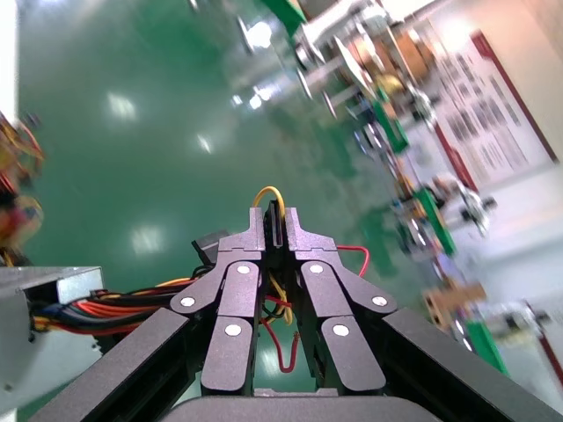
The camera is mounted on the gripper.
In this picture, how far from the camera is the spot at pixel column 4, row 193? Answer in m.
0.376 meters
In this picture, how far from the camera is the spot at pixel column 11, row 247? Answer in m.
0.358 meters
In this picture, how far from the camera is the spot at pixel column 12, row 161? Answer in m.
0.392 meters
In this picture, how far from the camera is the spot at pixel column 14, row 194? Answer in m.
0.380 meters
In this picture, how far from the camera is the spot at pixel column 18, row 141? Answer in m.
0.397 meters
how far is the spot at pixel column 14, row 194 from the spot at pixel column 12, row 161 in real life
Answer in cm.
4.0 centimeters
